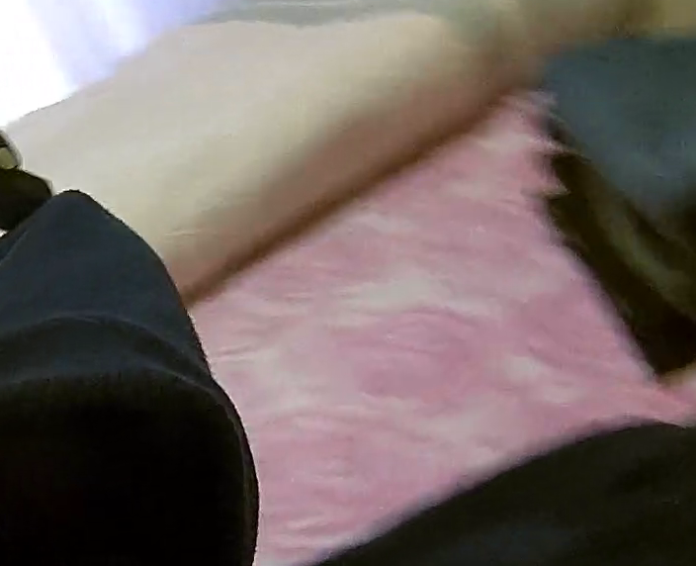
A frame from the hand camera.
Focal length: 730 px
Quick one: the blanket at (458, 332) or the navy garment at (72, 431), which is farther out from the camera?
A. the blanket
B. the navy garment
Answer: A.
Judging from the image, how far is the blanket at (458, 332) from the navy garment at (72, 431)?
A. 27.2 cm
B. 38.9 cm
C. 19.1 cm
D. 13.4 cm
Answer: B.
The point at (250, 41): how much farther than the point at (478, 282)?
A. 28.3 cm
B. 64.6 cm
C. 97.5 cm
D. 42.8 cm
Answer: A.
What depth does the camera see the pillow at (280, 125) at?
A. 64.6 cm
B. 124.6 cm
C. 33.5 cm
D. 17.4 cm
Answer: A.
